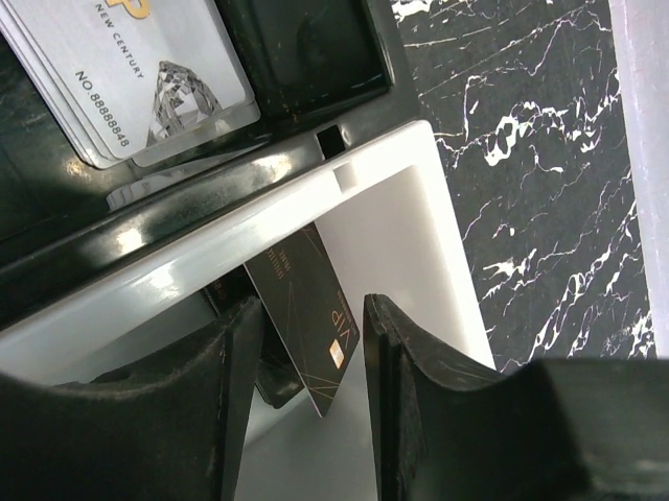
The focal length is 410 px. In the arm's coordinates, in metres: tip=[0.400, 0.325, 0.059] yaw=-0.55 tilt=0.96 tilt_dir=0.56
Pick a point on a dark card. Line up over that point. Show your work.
Dark card: pixel (294, 277)
Where the gripper would land: (290, 294)
Offset right in the picture ~ 0.003 m
Offset up in the picture ~ 0.007 m
Picture right, in the arm's axes = (cos(yaw), sin(yaw)) = (cos(-0.55), sin(-0.55)) = (0.853, -0.523)
Picture up, in the arm's axes = (-sin(yaw), cos(yaw)) = (0.523, 0.853)
Move = offset right * picture right + offset up * picture up = 0.003 * (0.853, -0.523) + 0.007 * (0.523, 0.853) = (0.006, 0.004) m
Goal = tip + move = (0.400, 0.325) + (0.006, 0.004) = (0.406, 0.329) m
Length of the move = sqrt(0.006**2 + 0.004**2) = 0.007 m
Lined up before moving (within 0.02 m)? 0.007 < 0.02, so yes
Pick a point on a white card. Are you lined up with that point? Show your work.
White card: pixel (147, 70)
Where the gripper would land: (290, 294)
Offset right in the picture ~ -0.050 m
Offset up in the picture ~ 0.078 m
Picture right, in the arm's axes = (cos(yaw), sin(yaw)) = (cos(-0.55), sin(-0.55)) = (0.853, -0.523)
Picture up, in the arm's axes = (-sin(yaw), cos(yaw)) = (0.523, 0.853)
Move = offset right * picture right + offset up * picture up = -0.050 * (0.853, -0.523) + 0.078 * (0.523, 0.853) = (-0.002, 0.093) m
Goal = tip + move = (0.400, 0.325) + (-0.002, 0.093) = (0.398, 0.418) m
Length of the move = sqrt((-0.002)**2 + 0.093**2) = 0.093 m
Lined up (within 0.02 m)? 0.093 >= 0.02, so no
